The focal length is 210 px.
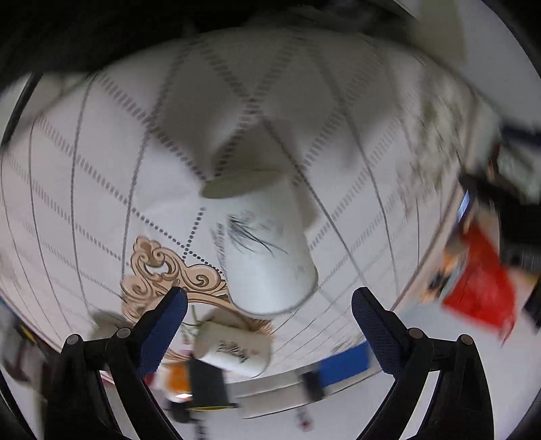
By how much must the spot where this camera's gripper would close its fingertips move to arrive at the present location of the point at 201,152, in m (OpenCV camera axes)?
(-0.050, -0.093, 0.011)

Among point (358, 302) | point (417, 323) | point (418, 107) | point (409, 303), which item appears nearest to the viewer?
point (358, 302)

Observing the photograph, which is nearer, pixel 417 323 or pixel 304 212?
pixel 304 212

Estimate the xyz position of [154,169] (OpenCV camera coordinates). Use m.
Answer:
(-0.087, -0.046, 0.137)

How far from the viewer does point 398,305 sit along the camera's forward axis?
0.424m

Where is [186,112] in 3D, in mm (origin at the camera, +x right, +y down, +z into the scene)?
(-57, -81, 120)

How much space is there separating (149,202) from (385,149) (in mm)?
221

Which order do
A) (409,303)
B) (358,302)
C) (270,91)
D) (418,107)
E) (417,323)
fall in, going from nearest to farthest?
(358,302), (270,91), (418,107), (409,303), (417,323)

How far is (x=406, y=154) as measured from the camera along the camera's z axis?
0.179 m

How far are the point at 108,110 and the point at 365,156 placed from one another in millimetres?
220

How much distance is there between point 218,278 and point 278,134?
0.512 ft

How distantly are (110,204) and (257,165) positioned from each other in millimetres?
131

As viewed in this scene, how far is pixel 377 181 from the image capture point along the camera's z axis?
0.191 metres

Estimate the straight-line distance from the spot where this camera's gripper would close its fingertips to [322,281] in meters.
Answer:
0.155

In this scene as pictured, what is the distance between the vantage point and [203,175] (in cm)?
15.1

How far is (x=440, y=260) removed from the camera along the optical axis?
1.020ft

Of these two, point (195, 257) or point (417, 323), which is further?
point (417, 323)

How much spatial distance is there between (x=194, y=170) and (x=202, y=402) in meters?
0.303

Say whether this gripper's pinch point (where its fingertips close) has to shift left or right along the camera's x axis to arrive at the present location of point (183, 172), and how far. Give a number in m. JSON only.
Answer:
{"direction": "left", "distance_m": 0.066}

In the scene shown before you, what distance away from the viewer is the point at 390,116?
0.150 meters

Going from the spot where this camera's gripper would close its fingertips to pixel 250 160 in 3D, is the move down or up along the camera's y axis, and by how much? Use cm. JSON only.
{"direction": "up", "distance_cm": 8.9}

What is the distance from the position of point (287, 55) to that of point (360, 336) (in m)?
0.596

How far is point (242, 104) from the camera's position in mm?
127

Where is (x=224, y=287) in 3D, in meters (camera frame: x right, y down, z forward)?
(-0.050, 0.065, 0.228)

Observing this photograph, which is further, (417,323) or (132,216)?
(417,323)

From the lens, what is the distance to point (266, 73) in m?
0.116

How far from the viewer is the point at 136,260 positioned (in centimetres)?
18.0
